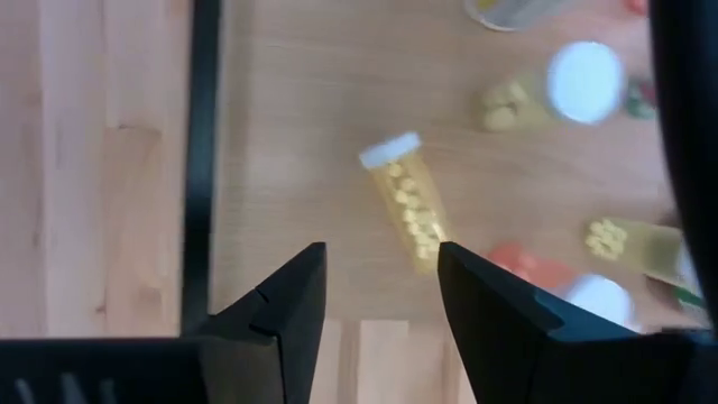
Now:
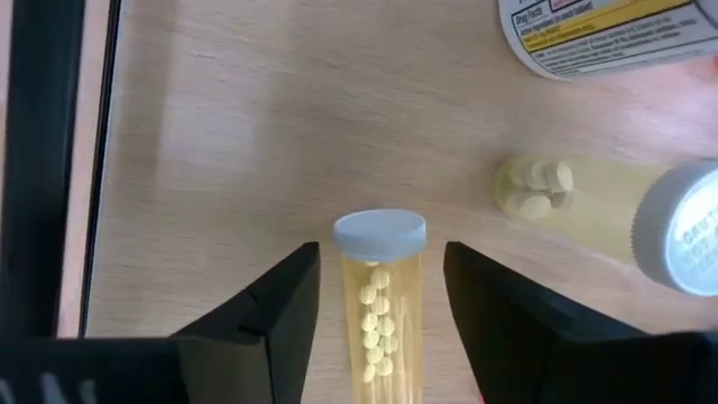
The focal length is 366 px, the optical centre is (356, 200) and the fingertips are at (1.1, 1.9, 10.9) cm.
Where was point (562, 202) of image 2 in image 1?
[520, 109]
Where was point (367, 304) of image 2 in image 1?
[402, 203]
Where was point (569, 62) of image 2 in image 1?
[504, 13]
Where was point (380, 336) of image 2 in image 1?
[419, 225]
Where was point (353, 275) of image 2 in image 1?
[386, 186]
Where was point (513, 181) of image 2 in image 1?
[486, 104]
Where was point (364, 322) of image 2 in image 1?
[404, 216]
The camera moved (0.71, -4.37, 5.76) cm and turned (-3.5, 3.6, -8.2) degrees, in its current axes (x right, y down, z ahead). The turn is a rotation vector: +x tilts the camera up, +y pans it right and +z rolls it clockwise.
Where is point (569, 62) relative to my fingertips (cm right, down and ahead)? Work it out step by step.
In image 1: (504, 13)
Lens distortion: small
Without the rotation = (504, 13) rotated by (3.5, -3.6, 8.2) degrees = (509, 11)
Parallax in x = 509 − 569 = -60 px
Pixels from centre = 509 − 356 = 153 px
Depth = (focal length × move right − pixels from centre × move ahead) ÷ parallax = (366 × 0.71 − 153 × 5.76) ÷ (-60) = (259.86 − 881.28) ÷ (-60) = -621.42 ÷ (-60) = 10.4 cm
Right of the camera = (x − centre x) × depth ÷ focal length = (569 − 356) × 10.4 ÷ 366 = 6.1 cm
Down from the camera = (y − centre y) × depth ÷ focal length = (62 − 200) × 10.4 ÷ 366 = -3.9 cm
Offset = (right, down, depth) − fingertips = (6.1, -3.9, 10.4) − (1.1, 1.9, 10.9) = (5.0, -5.8, -0.5) cm
Between the fingers? no
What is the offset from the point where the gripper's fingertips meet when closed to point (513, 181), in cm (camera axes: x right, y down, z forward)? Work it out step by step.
In image 1: (486, 104)
Lens distortion: small
Without the rotation = (486, 104) rotated by (3.5, -3.6, 8.2) degrees = (476, 100)
Parallax in y = 100 − 181 = -81 px
Pixels from centre = 100 − 200 = -100 px
Depth = (focal length × move down − pixels from centre × move ahead) ÷ parallax = (366 × (-4.37) − (-100) × 5.76) ÷ (-81) = (-1599.42 − (-576)) ÷ (-81) = -1023.42 ÷ (-81) = 12.6 cm
Right of the camera = (x − centre x) × depth ÷ focal length = (513 − 356) × 12.6 ÷ 366 = 5.4 cm
Down from the camera = (y − centre y) × depth ÷ focal length = (181 − 200) × 12.6 ÷ 366 = -0.7 cm
Offset = (right, down, depth) − fingertips = (5.4, -0.7, 12.6) − (1.1, 1.9, 10.9) = (4.3, -2.6, 1.7) cm
Between the fingers? no
